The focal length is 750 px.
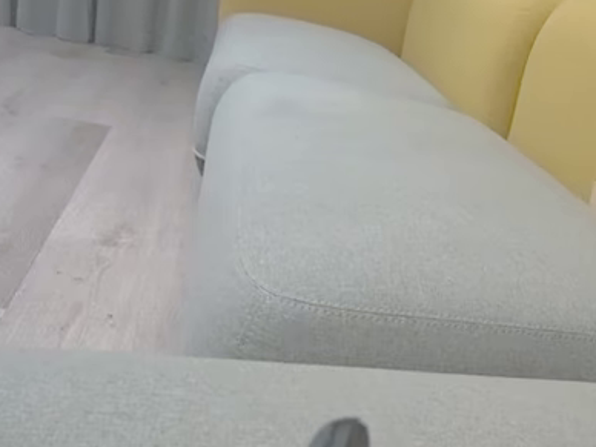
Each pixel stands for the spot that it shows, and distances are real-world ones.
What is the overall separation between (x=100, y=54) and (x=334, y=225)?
289.4cm

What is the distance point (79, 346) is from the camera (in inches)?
47.15

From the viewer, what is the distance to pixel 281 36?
227.4 centimetres

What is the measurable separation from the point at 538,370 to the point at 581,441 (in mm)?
272

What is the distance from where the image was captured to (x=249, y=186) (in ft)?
2.963

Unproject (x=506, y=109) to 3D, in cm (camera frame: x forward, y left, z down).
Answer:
(173.7, -46.9, -26.6)

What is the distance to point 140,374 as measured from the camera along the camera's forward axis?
1.388 ft

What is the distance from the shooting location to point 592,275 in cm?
75.4

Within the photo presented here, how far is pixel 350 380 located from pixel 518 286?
31.7cm

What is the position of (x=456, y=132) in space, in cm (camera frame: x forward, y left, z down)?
(135.6, -27.8, -16.3)

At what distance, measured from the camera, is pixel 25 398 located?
1.258 feet

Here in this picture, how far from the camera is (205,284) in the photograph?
749 mm

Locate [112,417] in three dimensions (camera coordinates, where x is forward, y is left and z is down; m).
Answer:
(0.371, 0.084, 0.090)

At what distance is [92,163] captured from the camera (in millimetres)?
2049

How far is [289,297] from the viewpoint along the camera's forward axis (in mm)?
655

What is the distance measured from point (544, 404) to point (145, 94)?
2.610 meters

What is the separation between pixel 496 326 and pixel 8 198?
131.1cm

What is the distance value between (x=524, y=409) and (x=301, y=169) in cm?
55.4
